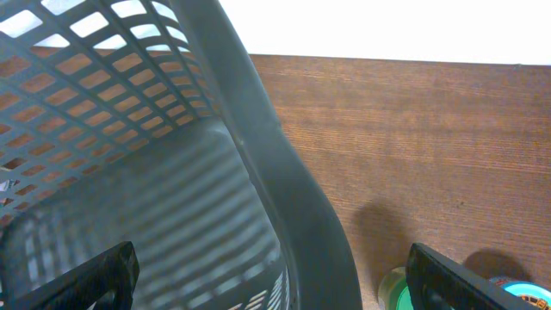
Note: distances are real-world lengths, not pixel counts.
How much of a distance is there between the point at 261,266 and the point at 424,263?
27.3 cm

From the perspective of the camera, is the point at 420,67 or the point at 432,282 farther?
the point at 420,67

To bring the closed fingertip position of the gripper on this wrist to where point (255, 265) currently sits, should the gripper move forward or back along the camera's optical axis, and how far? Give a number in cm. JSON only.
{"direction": "forward", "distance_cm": 23.7}

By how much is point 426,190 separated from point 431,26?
0.649ft

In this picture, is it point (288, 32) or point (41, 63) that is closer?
point (41, 63)

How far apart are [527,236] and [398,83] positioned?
236mm

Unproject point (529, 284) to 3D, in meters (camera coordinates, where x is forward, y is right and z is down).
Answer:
(0.275, 0.254, 0.129)

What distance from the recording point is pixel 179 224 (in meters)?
0.360

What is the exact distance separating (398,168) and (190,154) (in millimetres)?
274

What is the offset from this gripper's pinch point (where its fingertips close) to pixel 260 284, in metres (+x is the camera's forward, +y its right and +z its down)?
(0.231, -0.014, 0.118)

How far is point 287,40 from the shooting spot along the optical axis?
0.402m

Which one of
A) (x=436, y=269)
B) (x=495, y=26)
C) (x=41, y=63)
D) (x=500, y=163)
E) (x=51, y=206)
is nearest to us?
(x=436, y=269)

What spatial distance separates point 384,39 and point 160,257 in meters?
0.403

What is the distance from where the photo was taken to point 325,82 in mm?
408

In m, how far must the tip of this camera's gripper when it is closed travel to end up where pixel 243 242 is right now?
0.259

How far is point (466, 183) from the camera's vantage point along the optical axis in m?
0.340

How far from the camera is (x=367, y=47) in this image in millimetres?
387

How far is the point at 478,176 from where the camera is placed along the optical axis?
340mm

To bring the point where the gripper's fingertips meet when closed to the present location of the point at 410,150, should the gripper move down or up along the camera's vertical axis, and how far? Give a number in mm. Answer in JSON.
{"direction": "up", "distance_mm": 40}

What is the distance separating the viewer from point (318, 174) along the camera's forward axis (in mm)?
373

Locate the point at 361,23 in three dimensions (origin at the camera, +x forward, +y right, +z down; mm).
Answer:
(344, 109, -162)

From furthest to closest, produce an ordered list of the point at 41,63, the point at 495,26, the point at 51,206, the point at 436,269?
1. the point at 51,206
2. the point at 495,26
3. the point at 41,63
4. the point at 436,269

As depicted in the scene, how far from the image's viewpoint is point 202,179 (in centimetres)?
36.9

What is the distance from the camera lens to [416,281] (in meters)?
0.089

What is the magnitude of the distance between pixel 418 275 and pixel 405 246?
27.9cm

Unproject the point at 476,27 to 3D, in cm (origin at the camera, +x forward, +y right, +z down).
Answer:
(31.9, 23.5, -14.6)
